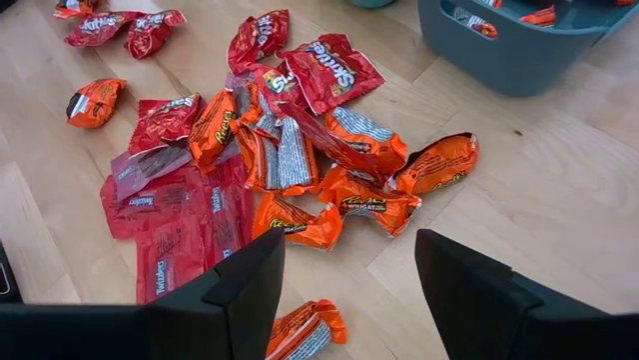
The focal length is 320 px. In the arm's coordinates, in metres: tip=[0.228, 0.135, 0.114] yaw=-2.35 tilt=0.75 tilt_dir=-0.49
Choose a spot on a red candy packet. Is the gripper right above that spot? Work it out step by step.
Red candy packet: pixel (337, 75)
Going straight down, the gripper lands at: (383, 269)
Error right in the picture ≈ -0.028 m
Error up in the picture ≈ 0.162 m
Picture right, in the arm's axes = (cos(yaw), sin(yaw)) = (cos(-2.35), sin(-2.35)) = (-0.703, -0.711)
Picture up, in the arm's axes = (-sin(yaw), cos(yaw)) = (0.711, -0.703)
Move = error right × picture right + error up × picture up = -0.028 × (-0.703, -0.711) + 0.162 × (0.711, -0.703) = (0.135, -0.094) m
Goal = tip + move = (0.228, 0.135) + (0.135, -0.094) = (0.363, 0.041) m
Length of the move = √(0.135² + (-0.094)²) = 0.165 m
Lined up (within 0.02 m)? 0.165 ≥ 0.02, so no
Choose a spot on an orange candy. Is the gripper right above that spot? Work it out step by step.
Orange candy: pixel (312, 230)
Going straight down, the gripper lands at: (383, 269)
Error right in the picture ≈ -0.044 m
Error up in the picture ≈ 0.024 m
Picture right, in the arm's axes = (cos(yaw), sin(yaw)) = (cos(-2.35), sin(-2.35)) = (-0.703, -0.711)
Picture up, in the arm's axes = (-sin(yaw), cos(yaw)) = (0.711, -0.703)
Move = error right × picture right + error up × picture up = -0.044 × (-0.703, -0.711) + 0.024 × (0.711, -0.703) = (0.048, 0.014) m
Goal = tip + move = (0.228, 0.135) + (0.048, 0.014) = (0.276, 0.149) m
Length of the move = √(0.048² + 0.014²) = 0.050 m
Lined up (within 0.02 m)? 0.050 ≥ 0.02, so no
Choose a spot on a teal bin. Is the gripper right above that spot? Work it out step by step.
Teal bin: pixel (517, 61)
Going straight down, the gripper lands at: (383, 269)
Error right in the picture ≈ 0.099 m
Error up in the picture ≈ 0.129 m
Picture right, in the arm's axes = (cos(yaw), sin(yaw)) = (cos(-2.35), sin(-2.35)) = (-0.703, -0.711)
Picture up, in the arm's axes = (-sin(yaw), cos(yaw)) = (0.711, -0.703)
Move = error right × picture right + error up × picture up = 0.099 × (-0.703, -0.711) + 0.129 × (0.711, -0.703) = (0.022, -0.161) m
Goal = tip + move = (0.228, 0.135) + (0.022, -0.161) = (0.250, -0.026) m
Length of the move = √(0.022² + (-0.161)²) = 0.162 m
Lined up (within 0.02 m)? 0.162 ≥ 0.02, so no
